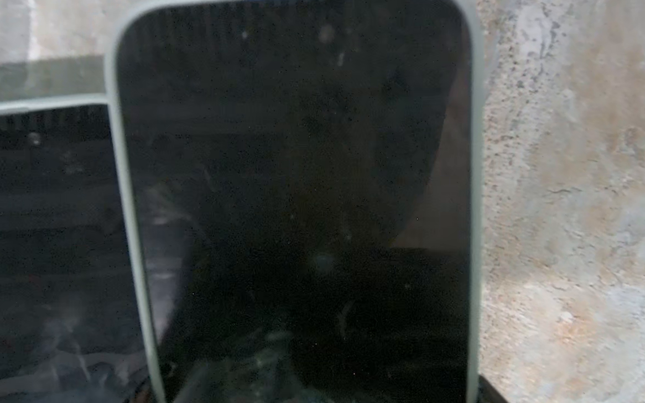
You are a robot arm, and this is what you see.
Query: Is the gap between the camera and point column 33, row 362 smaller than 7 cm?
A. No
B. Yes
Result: A.
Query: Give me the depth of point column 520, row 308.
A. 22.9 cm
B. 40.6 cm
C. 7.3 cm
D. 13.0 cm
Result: D.
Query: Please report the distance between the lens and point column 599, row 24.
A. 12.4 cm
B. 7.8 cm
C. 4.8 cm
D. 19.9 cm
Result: A.
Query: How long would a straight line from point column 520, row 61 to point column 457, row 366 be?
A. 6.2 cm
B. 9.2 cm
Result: B.
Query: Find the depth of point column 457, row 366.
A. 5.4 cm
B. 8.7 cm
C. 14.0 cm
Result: B.
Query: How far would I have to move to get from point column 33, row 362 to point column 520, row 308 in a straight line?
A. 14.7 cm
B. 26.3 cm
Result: A.
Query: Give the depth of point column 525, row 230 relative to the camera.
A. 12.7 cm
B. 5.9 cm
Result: A.
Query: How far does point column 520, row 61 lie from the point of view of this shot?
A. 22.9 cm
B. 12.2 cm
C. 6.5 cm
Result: B.
